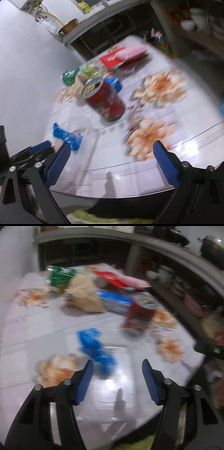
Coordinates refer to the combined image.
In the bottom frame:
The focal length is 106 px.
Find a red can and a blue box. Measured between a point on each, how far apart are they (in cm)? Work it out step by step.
Red can: pixel (140, 315), depth ≈ 21.3 cm
Blue box: pixel (114, 301), depth ≈ 27.8 cm
Difference in the image plane ≈ 7.7 cm
Depth difference = 27.8 - 21.3 = 6.5 cm
Distance = √(difference in the image plane² + depth difference²) = √(7.7² + 6.5²) = 10.1 cm
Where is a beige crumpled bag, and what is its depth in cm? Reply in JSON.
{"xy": [85, 295], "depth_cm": 23.4}
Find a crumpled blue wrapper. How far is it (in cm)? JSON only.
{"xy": [95, 349], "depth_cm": 16.1}
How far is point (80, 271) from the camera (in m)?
0.290
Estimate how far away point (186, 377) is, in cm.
22.0
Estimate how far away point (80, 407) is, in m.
0.143
